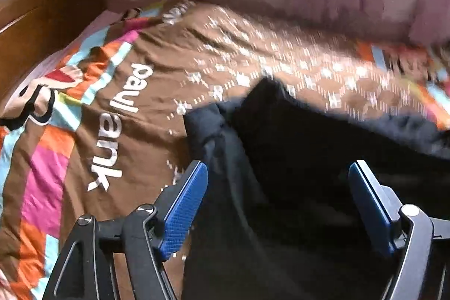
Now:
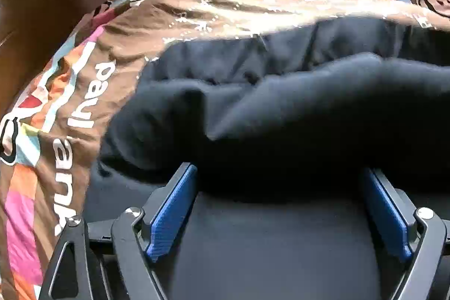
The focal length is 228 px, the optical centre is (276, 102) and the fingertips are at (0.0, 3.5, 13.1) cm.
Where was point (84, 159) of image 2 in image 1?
[136, 133]
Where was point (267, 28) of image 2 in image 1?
[275, 72]
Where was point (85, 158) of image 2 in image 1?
[139, 132]
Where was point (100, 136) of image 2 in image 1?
[148, 120]
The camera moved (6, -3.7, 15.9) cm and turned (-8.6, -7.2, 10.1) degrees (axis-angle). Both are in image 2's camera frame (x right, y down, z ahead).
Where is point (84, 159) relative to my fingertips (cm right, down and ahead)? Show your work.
In image 1: (136, 133)
Lens distortion: too large to triangulate
Depth by eye ≈ 20.9 cm
Right of the camera ≈ -24.8 cm
Down from the camera ≈ 7.3 cm
From the fingertips = (right, down, depth) - fingertips = (-24.8, 7.3, 20.9) - (0.0, 3.5, 13.1) = (-24.8, 3.8, 7.8) cm
Is that point where the fingertips would close? no
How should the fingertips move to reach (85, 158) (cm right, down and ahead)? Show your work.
In image 1: (139, 132)
Lens distortion: too large to triangulate
Depth by eye ≈ 20.9 cm
Right of the camera ≈ -24.4 cm
Down from the camera ≈ 7.1 cm
From the fingertips = (right, down, depth) - fingertips = (-24.4, 7.1, 20.9) - (0.0, 3.5, 13.1) = (-24.4, 3.6, 7.8) cm
Is that point where the fingertips would close? no
